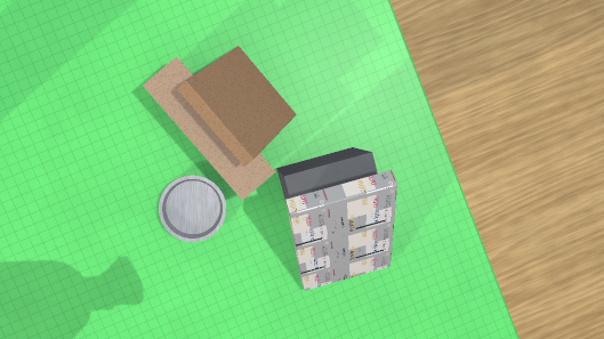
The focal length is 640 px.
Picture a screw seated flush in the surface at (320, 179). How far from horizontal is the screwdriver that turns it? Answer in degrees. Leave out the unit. 90
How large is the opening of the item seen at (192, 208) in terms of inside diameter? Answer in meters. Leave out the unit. 0.051
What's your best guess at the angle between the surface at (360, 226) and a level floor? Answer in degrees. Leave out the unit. 50
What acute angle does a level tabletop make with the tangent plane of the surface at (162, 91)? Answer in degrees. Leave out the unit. 0
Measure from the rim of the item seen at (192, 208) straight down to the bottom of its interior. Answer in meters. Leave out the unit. 0.008
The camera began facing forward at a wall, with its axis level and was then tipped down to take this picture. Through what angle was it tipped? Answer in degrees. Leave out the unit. 82
